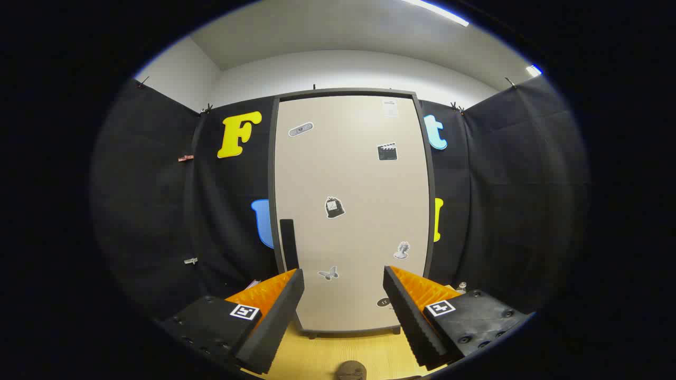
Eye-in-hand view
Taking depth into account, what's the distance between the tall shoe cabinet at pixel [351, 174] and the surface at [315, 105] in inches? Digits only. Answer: 8.6
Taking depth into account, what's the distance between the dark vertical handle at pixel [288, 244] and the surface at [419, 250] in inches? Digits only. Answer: 12.1
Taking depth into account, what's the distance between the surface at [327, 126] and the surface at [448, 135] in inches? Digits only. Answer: 38.5
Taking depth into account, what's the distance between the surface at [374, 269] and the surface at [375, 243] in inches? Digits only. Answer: 3.2
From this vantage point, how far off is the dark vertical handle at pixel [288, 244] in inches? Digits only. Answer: 14.3
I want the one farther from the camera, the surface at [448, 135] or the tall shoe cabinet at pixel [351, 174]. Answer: surface at [448, 135]
